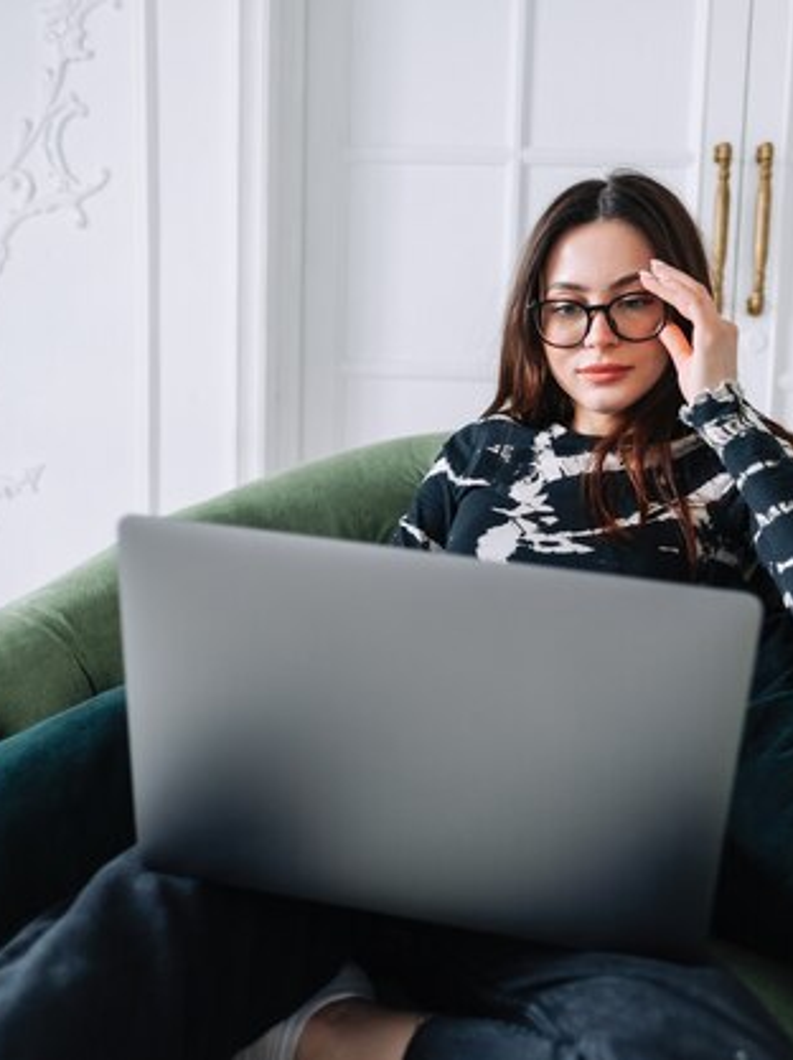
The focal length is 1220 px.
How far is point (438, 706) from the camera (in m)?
0.676
